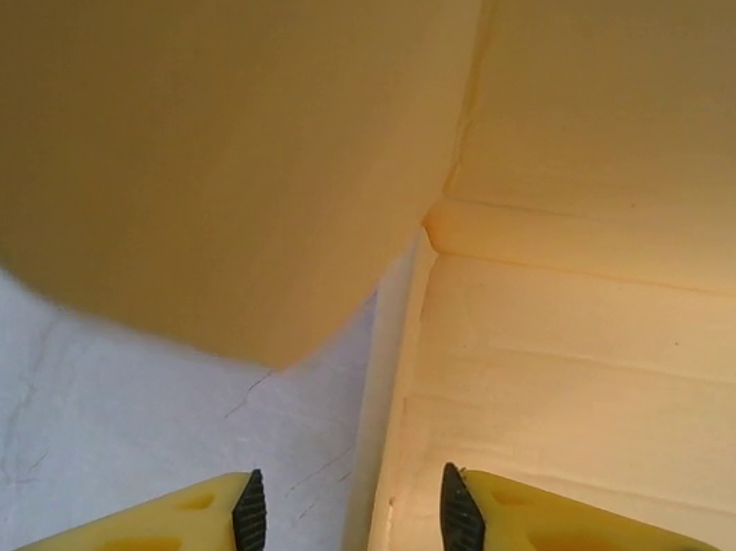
How far off is the point at [150, 407] from whoever took this picture, in mm? No need to be exact. Leave out the unit.
140
Give me the range from the camera to the point at [556, 366]. (Unit: mm) No need to be exact. Leave out the unit.
131
Compute the depth of the point at [78, 362] in camera coordinates. (Unit: mm) No need to be exact. Leave out the unit.
143
